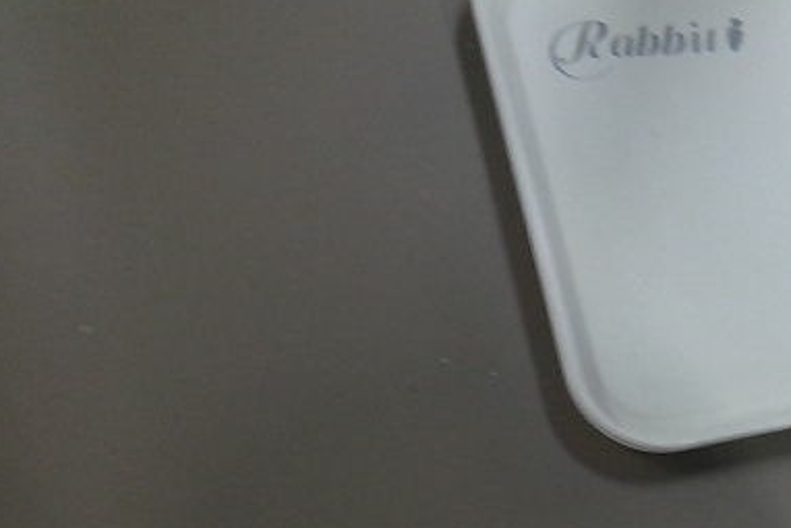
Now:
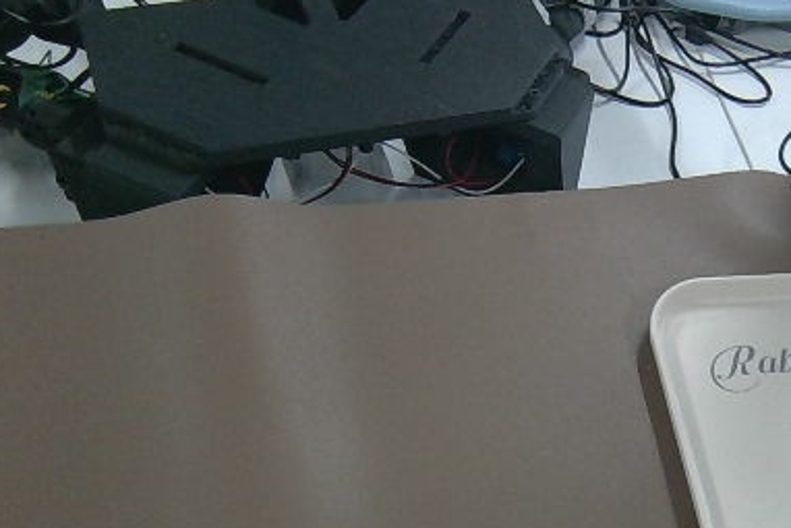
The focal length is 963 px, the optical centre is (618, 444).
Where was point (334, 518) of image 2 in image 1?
[53, 236]
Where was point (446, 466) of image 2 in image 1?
[203, 169]
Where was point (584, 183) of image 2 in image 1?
out of view
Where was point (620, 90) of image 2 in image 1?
out of view
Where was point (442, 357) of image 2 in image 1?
[193, 26]
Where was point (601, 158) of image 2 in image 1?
out of view
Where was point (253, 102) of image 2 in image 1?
out of view
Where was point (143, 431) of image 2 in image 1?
out of view
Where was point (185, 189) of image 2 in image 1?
out of view
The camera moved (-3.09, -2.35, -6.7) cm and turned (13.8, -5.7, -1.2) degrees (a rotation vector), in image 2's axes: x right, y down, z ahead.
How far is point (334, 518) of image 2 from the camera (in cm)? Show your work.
Same point in image 1: (53, 236)
Lens distortion: small
With the camera's turn undone = (53, 236) rotated by (-13.8, 5.7, 1.2) degrees = (188, 466)
Disparity in x = 188 - 334 = -146 px
Pixels from centre = 188 - 618 = -430 px
Depth = (focal length · move right - pixels from centre · move ahead) / disparity = (963 · (-3.09) - (-430) · (-6.7)) / (-146) = (-2975.67 - 2881) / (-146) = -5856.67 / (-146) = 40.1 cm
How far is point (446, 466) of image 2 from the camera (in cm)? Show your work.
Same point in image 1: (203, 169)
Lens distortion: small
With the camera's turn undone = (203, 169) rotated by (-13.8, 5.7, 1.2) degrees = (329, 407)
Disparity in x = 329 - 446 = -117 px
Pixels from centre = 329 - 618 = -289 px
Depth = (focal length · move right - pixels from centre · move ahead) / disparity = (963 · (-3.09) - (-289) · (-6.7)) / (-117) = (-2975.67 - 1936.3) / (-117) = -4911.97 / (-117) = 42.0 cm
